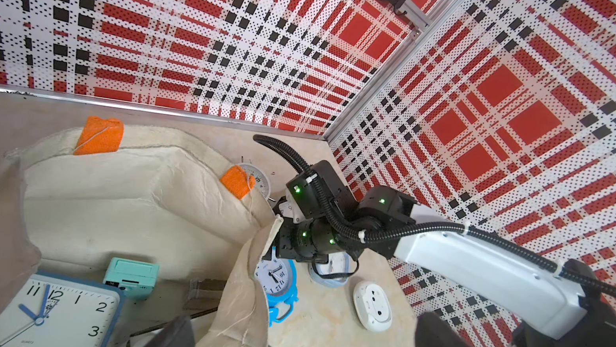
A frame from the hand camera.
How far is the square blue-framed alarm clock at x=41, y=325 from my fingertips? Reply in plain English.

The square blue-framed alarm clock at x=41, y=325 lies roughly 15.0 inches from the fingertips.

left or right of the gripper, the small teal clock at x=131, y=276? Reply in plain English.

The small teal clock at x=131, y=276 is positioned to the gripper's left.

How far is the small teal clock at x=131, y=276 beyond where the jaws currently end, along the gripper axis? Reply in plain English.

The fingertips would come level with the small teal clock at x=131, y=276 after a forward move of 7.9 inches.

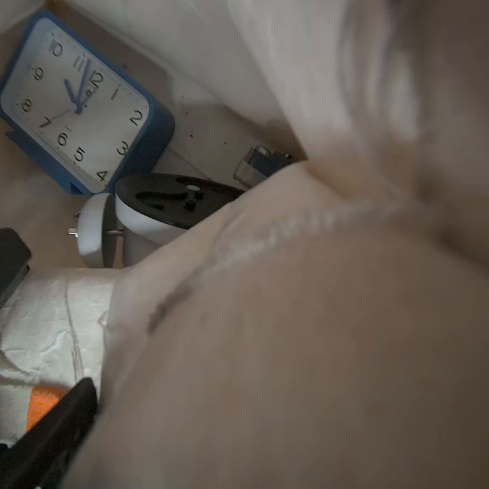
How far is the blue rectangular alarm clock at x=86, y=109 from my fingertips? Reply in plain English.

The blue rectangular alarm clock at x=86, y=109 lies roughly 9.7 inches from the fingertips.

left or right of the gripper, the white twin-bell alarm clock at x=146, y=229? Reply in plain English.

The white twin-bell alarm clock at x=146, y=229 is positioned to the gripper's left.

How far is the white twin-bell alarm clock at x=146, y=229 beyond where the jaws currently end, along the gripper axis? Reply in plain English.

The fingertips would come level with the white twin-bell alarm clock at x=146, y=229 after a forward move of 2.8 inches.

